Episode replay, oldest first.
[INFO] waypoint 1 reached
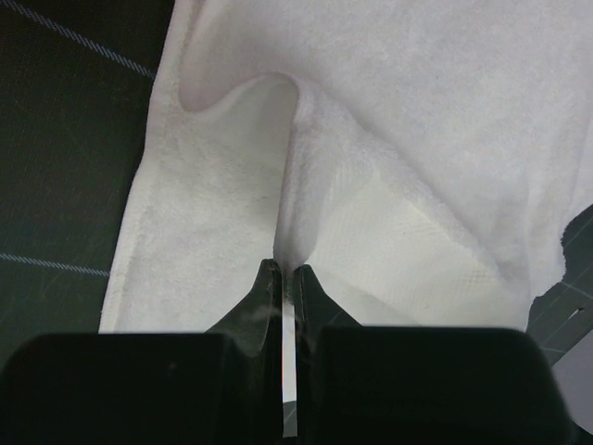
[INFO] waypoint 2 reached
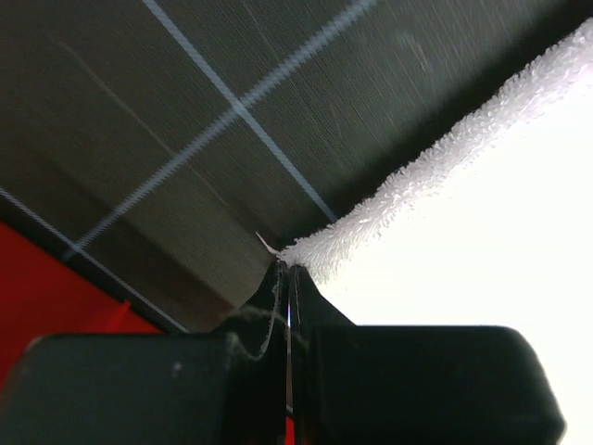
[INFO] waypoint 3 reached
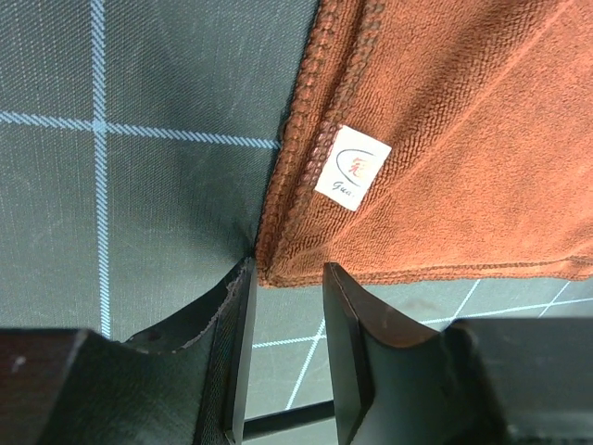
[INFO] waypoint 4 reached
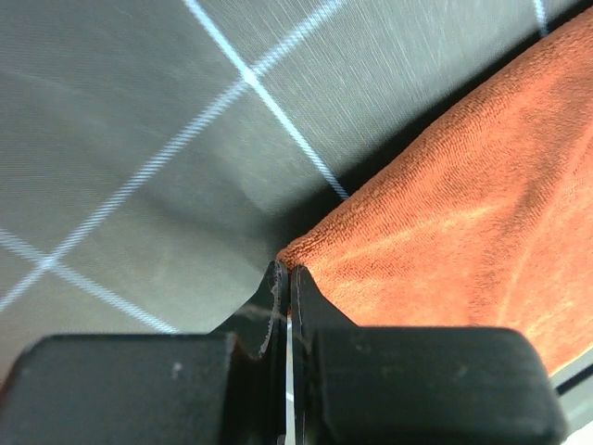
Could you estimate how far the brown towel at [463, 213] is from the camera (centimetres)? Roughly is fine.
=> Close to 17 cm.
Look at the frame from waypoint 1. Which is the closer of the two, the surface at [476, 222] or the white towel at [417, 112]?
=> Should be the white towel at [417, 112].
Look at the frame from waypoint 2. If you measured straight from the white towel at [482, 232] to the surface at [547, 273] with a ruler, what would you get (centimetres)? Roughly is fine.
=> It comes to 4 cm.
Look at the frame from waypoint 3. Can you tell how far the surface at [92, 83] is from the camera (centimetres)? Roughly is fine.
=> Close to 10 cm.
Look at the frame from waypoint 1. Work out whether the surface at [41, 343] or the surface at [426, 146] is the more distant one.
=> Farther: the surface at [426, 146]
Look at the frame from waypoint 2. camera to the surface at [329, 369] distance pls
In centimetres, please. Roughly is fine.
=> 3 cm from the camera.
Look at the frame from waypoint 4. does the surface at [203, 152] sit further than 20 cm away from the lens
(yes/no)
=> no
